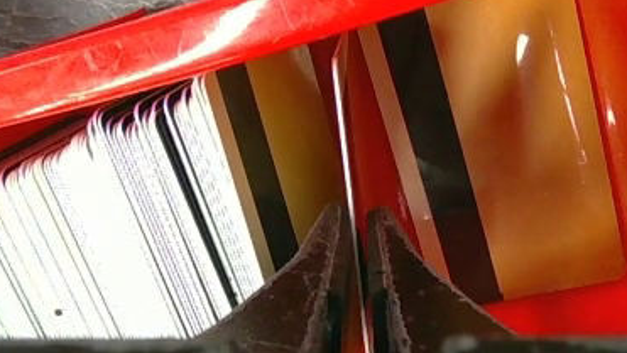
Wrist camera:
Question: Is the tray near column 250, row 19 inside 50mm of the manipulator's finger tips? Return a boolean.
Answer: False

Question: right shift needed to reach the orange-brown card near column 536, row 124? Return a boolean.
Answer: True

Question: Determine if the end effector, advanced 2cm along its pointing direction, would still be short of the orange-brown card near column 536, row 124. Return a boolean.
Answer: True

